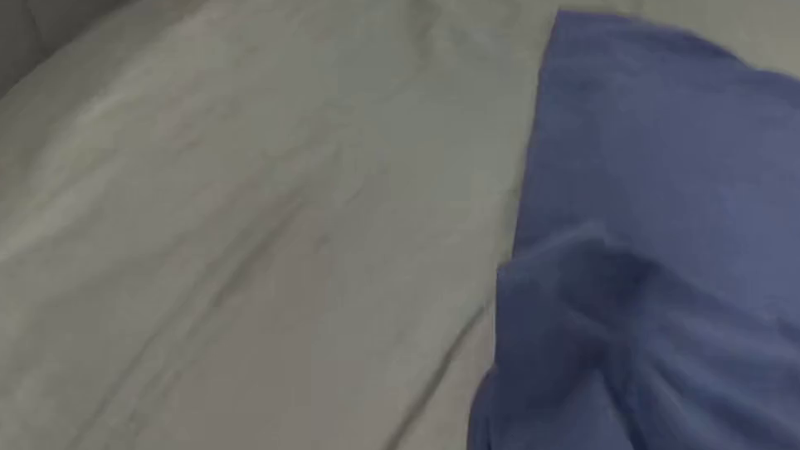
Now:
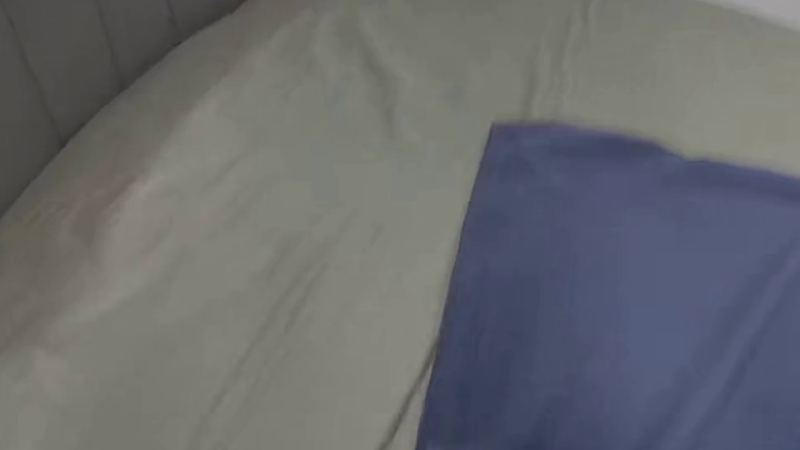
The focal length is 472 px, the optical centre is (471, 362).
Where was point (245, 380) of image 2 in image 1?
[147, 381]
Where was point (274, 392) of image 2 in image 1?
[183, 407]
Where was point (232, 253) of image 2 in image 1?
[176, 186]
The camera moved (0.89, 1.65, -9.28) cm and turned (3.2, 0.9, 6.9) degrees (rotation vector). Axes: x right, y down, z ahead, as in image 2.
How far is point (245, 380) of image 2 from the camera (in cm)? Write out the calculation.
In image 1: (147, 381)
Lens distortion: too large to triangulate
Depth by eye ≈ 21.9 cm
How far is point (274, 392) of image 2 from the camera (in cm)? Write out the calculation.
In image 1: (183, 407)
Lens distortion: too large to triangulate
Depth by eye ≈ 21.6 cm
